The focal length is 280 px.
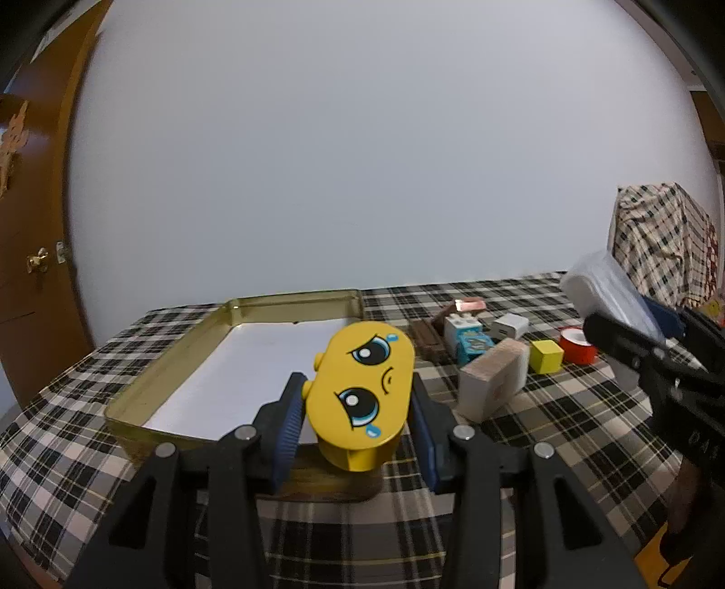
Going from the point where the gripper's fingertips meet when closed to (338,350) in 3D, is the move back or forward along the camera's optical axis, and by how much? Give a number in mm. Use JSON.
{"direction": "back", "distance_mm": 29}

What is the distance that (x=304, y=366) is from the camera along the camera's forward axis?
0.277 meters

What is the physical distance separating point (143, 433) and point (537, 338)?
0.404 m

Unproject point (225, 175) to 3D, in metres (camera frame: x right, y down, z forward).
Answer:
(-0.262, -0.274, 0.471)

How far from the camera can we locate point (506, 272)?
0.580m

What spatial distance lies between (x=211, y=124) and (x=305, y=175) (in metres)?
0.251

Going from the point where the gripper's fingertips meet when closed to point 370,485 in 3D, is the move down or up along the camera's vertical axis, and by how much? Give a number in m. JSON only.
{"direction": "down", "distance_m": 0.056}

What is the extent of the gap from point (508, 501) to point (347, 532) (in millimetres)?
90

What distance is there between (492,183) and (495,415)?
1.720 feet

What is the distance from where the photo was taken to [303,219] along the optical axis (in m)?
0.516

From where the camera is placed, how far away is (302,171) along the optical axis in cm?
48.5

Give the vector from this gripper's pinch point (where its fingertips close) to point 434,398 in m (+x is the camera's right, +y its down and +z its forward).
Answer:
(0.067, 0.039, 0.088)

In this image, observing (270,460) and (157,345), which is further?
(157,345)

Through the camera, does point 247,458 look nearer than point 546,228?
Yes

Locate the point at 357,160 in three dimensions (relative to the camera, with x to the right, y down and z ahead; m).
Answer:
(0.006, -0.292, 0.485)

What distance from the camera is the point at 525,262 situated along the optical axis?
0.576 metres

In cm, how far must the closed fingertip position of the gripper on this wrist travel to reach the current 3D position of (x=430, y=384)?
13.1

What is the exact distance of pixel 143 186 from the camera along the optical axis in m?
0.452

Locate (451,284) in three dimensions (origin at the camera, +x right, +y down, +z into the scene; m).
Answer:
(0.205, -0.055, 0.564)

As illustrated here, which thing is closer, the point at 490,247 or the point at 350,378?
the point at 350,378

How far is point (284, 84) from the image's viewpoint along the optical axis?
41.6cm

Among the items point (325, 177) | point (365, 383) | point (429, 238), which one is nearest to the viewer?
point (365, 383)

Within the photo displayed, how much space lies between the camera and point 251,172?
18.71 inches

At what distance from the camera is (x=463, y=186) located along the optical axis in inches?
20.16

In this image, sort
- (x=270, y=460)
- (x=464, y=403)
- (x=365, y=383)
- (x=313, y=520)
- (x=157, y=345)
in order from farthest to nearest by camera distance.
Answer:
(x=157, y=345) > (x=464, y=403) > (x=313, y=520) > (x=365, y=383) > (x=270, y=460)

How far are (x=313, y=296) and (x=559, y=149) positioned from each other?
28.37 inches

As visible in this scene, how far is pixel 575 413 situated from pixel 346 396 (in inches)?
8.10
